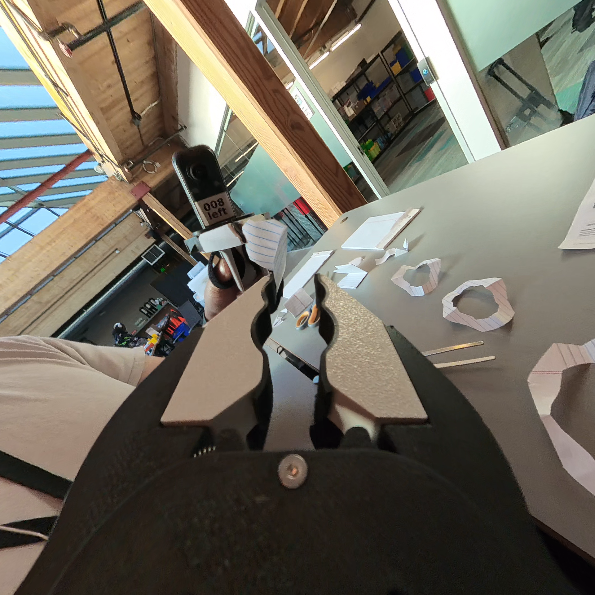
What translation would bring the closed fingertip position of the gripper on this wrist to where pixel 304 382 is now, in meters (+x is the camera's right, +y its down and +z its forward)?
(0.013, 0.158, 0.271)

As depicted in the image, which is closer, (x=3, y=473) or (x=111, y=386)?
(x=3, y=473)

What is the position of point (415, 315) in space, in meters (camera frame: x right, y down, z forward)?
(0.170, 0.026, 0.360)

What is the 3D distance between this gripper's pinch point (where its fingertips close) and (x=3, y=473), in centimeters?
30.4

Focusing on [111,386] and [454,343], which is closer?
[454,343]

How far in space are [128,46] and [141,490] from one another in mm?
4448

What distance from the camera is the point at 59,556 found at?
0.04 meters

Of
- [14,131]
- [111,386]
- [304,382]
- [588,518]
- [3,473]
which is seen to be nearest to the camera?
[588,518]

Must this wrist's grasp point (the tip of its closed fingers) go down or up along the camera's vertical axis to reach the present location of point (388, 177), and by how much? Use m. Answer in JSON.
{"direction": "up", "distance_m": 2.231}

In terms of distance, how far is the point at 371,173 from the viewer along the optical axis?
103.52 inches

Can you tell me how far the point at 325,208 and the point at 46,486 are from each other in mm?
1226

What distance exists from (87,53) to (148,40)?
2.648ft

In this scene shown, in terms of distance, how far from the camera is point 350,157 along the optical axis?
274.4cm

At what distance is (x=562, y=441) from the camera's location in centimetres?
17.4

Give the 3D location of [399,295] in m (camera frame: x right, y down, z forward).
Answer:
(0.170, -0.004, 0.415)

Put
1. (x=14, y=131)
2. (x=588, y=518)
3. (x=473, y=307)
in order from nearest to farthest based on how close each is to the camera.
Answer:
(x=588, y=518) → (x=473, y=307) → (x=14, y=131)

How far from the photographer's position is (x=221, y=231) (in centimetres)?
18.6

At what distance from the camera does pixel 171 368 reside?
7.8 cm

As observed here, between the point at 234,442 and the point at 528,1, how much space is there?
224.6cm

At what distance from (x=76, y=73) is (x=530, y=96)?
145.16 inches

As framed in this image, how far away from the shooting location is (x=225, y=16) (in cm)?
93.0

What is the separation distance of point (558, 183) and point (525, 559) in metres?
0.49

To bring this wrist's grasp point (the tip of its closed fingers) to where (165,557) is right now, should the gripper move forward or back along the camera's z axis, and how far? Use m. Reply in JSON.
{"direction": "back", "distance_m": 0.113}

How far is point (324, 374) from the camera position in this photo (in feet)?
0.25

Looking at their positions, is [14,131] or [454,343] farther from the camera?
[14,131]

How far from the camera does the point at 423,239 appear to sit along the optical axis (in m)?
0.48

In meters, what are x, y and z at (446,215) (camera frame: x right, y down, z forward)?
(0.289, -0.158, 0.484)
